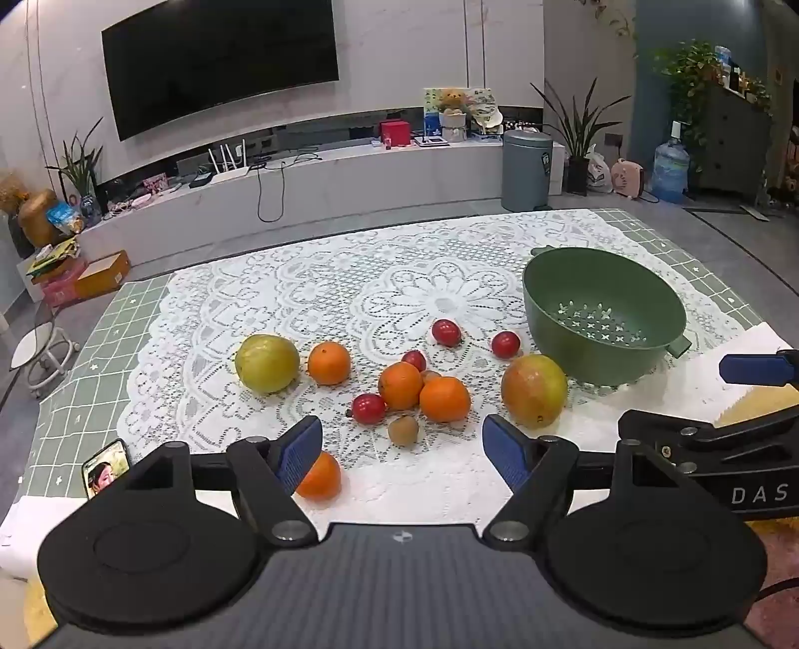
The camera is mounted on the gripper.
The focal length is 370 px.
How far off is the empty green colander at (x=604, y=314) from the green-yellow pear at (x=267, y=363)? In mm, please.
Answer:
Close to 422 millimeters.
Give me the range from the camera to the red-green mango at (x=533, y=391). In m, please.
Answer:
Maybe 0.309 meters.
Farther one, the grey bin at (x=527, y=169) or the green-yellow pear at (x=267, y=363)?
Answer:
The grey bin is more distant.
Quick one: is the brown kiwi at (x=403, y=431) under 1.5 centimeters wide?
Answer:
No
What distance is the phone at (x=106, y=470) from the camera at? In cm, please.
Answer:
Looks like 29.1 centimeters.
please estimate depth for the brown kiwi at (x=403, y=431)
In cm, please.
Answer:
I'd estimate 32.2 centimeters.
